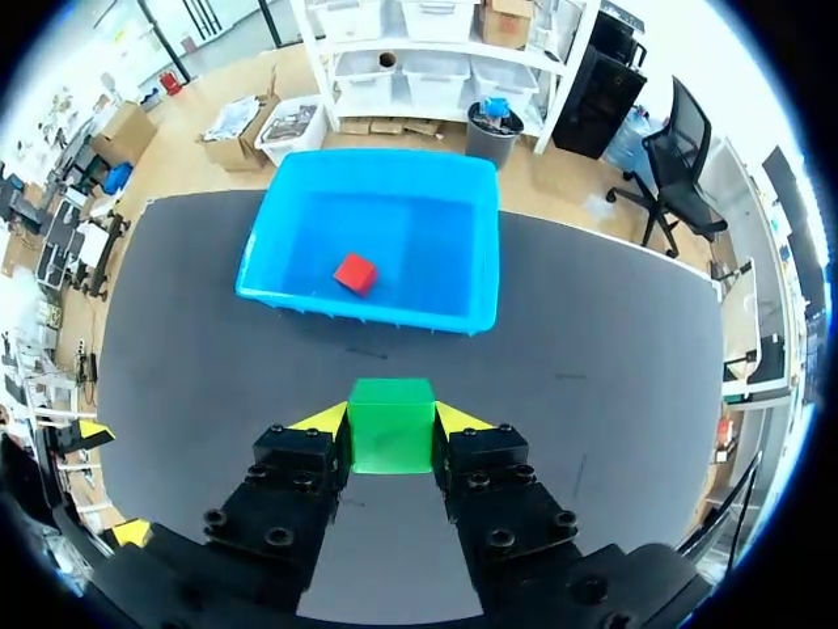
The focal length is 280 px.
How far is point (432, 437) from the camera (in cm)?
9.8
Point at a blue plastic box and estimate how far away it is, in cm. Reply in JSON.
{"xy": [414, 212], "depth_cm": 29.9}
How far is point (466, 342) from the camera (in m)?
0.263
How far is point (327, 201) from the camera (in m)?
0.309
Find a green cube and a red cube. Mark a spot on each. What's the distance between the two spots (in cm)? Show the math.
Green cube: pixel (390, 409), depth ≈ 9.7 cm
Red cube: pixel (356, 271), depth ≈ 25.5 cm
Offset across the image ≈ 8.0 cm
Depth offset = 25.5 - 9.7 = 15.8 cm
Total distance = sqrt(offset across the image^2 + depth offset^2) = sqrt(8.0^2 + 15.8^2) = 17.7 cm
